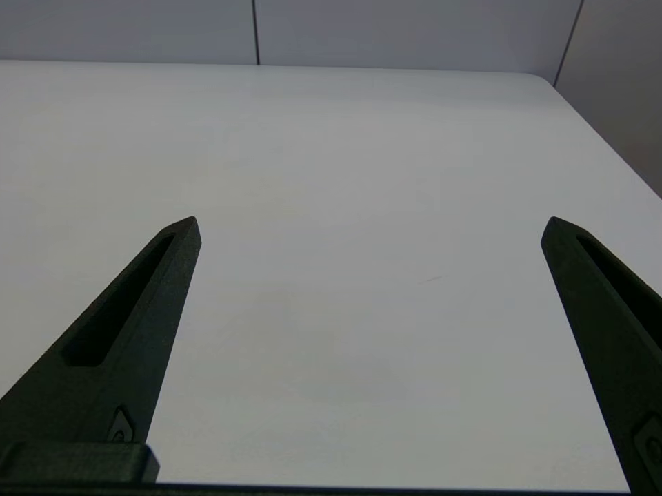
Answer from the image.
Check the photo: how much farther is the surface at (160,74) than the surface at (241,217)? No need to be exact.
235 mm

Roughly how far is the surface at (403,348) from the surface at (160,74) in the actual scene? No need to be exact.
535 mm

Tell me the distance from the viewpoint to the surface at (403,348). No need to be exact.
284 mm

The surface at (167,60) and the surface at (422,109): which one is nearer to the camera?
The surface at (422,109)

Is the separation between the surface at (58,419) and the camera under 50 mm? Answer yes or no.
No

